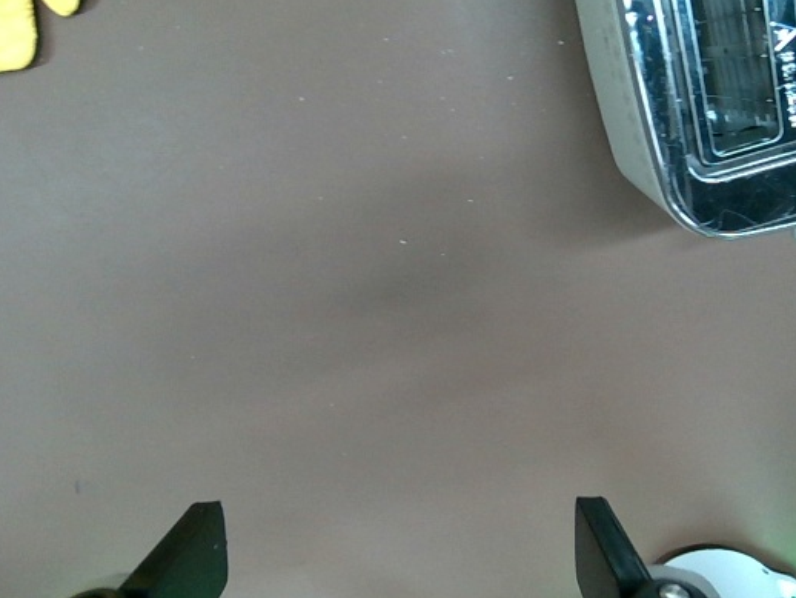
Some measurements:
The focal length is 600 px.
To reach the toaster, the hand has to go right.
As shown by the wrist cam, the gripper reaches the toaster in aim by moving up.
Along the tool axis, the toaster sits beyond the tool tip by 18cm.
